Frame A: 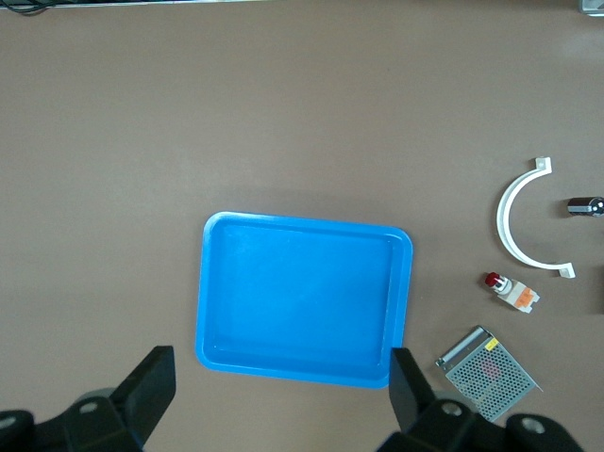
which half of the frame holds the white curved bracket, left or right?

right

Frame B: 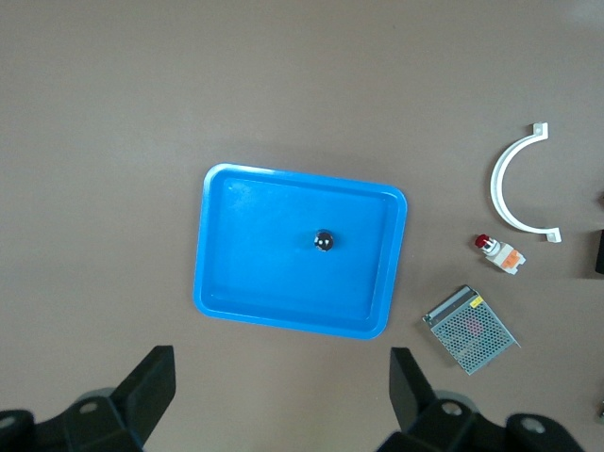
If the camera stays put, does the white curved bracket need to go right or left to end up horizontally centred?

left

